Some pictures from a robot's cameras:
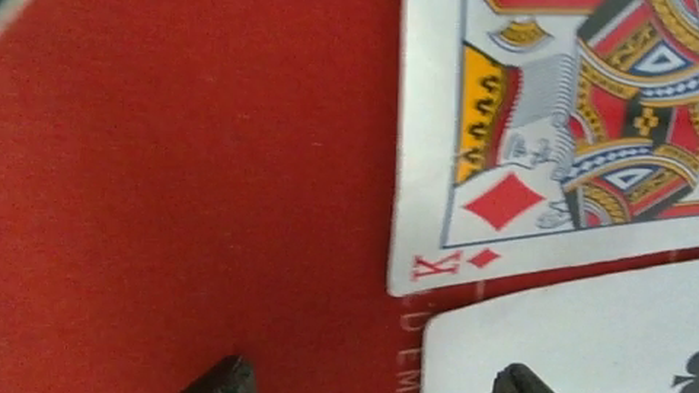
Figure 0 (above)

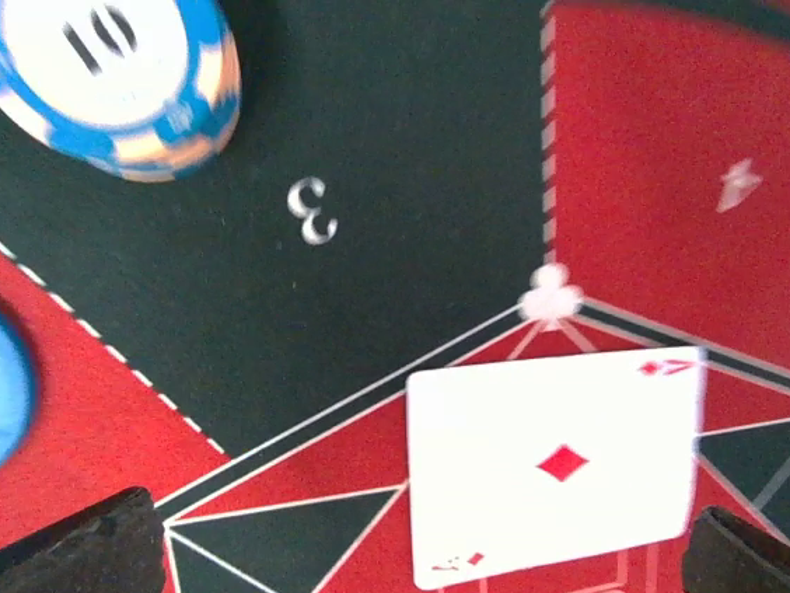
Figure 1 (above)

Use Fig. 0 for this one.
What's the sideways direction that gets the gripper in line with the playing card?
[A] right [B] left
[A] right
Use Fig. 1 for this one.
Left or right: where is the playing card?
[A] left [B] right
[B] right
